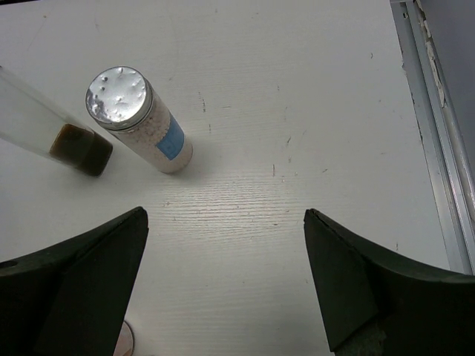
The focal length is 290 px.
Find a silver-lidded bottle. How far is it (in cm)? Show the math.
Location: (122, 101)
Opposite edges: (121, 140), (161, 100)
Span in the image = sqrt((161 - 121)^2 + (140 - 100)^2) = 57 px
Actual span: about 5.3 cm
Distance from the camera = focal length * actual span / span in the image = 290 * 5.3 / 57 = 27.0 cm
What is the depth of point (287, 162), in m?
0.37
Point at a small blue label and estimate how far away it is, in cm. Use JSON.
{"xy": [171, 144], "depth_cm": 31.9}
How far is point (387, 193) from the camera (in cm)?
35.0
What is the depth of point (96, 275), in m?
0.10
